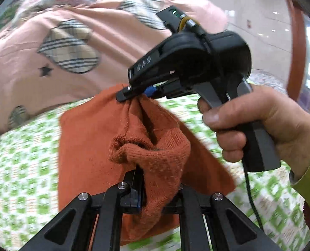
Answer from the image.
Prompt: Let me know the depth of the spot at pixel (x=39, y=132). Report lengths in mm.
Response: 276 mm

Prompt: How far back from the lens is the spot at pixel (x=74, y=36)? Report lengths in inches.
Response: 10.9 in

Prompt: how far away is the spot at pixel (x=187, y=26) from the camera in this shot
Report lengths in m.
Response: 0.088 m

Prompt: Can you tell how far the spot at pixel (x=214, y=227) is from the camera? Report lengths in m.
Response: 0.052 m

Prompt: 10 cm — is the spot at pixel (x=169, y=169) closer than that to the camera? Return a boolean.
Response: true

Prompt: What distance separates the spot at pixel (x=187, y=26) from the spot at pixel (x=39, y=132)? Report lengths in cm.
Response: 43.4 cm

